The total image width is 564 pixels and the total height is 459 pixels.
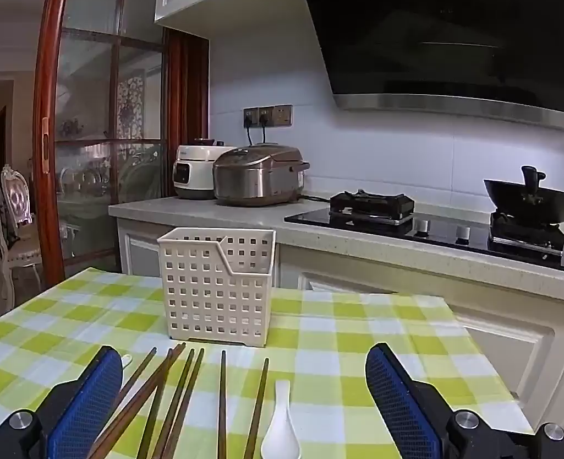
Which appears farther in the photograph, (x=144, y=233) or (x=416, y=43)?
(x=144, y=233)

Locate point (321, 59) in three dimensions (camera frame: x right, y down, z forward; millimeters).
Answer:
(177, -704, 1280)

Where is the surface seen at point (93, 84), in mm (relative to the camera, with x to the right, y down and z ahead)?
(-793, -656, 1217)

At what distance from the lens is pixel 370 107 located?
1155mm

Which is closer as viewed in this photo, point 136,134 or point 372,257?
point 372,257

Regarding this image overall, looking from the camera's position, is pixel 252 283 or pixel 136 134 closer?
pixel 252 283

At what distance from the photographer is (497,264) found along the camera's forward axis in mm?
548

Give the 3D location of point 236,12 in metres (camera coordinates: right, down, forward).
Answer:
(-0.164, -0.931, 1.235)

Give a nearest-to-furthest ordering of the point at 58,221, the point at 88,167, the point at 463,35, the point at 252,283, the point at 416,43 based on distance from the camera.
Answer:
the point at 252,283, the point at 463,35, the point at 416,43, the point at 58,221, the point at 88,167

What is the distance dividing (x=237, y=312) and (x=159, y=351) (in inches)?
4.69

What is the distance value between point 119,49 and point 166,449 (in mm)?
1607

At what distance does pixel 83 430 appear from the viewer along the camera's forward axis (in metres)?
0.07

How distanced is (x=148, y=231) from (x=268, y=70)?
883mm

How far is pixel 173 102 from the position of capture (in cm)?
156.4

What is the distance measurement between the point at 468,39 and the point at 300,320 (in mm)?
939

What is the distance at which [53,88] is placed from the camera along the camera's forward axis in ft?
3.35

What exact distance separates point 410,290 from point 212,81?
4.662 feet

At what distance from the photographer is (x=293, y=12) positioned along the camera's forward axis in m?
1.22

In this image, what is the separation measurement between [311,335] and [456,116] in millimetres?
983

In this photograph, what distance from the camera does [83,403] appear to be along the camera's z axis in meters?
0.07

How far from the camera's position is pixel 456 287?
0.61m

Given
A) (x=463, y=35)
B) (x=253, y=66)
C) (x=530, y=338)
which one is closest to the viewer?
(x=530, y=338)

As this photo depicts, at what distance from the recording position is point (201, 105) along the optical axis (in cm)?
161.2
